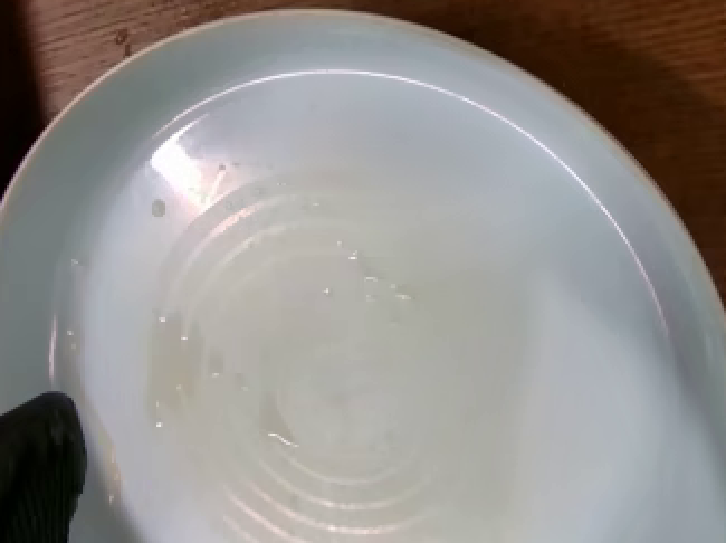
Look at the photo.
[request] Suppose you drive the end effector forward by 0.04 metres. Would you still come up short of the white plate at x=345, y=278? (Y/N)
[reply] Y
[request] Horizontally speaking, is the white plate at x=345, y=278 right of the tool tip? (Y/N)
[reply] N
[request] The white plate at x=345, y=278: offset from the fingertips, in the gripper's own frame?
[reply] 0.022 metres to the left, then 0.029 metres down, then 0.080 metres forward
